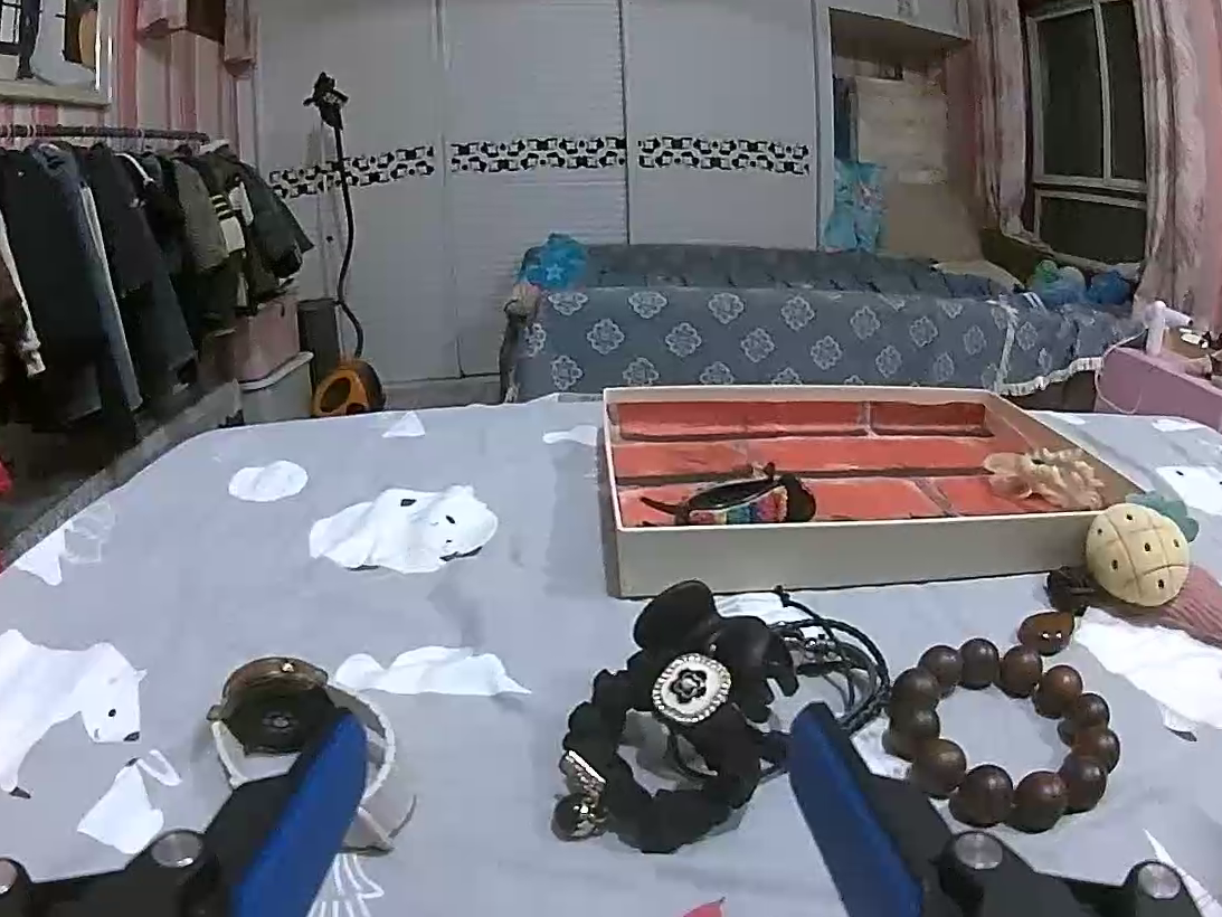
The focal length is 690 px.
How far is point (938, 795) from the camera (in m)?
0.186
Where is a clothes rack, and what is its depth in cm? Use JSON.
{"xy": [15, 274], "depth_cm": 97.7}
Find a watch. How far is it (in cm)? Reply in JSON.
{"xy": [277, 705], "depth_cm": 21.5}
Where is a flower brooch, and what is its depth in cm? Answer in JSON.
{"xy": [685, 699], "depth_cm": 19.8}
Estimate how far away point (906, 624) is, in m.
0.278
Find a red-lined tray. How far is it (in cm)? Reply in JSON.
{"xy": [842, 559], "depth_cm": 30.0}
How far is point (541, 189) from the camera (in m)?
3.156
